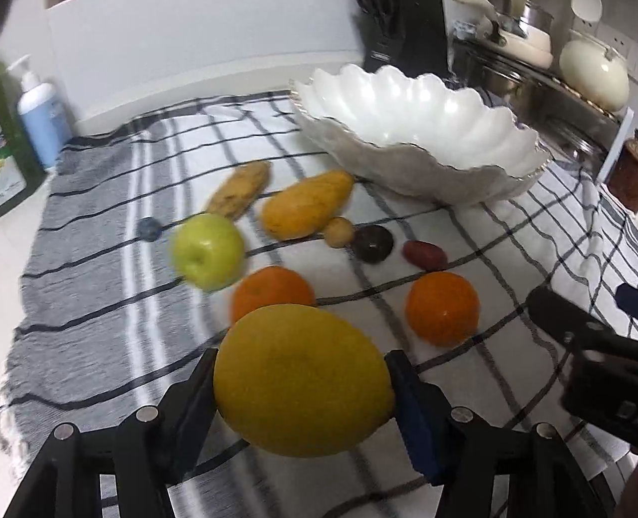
1. In three-dimensional space, how far apart are point [84, 155] and point [168, 125]?
a: 12.9 cm b: 26.8 cm c: 6.2 cm d: 3.0 cm
a: 12.9 cm
2. Let me know the depth of point [117, 222].
a: 24.1 cm b: 51.2 cm
a: 24.1 cm
3. Can you tell if point [240, 71] is closer to the camera than point [168, 125]?
a: No b: Yes
a: No
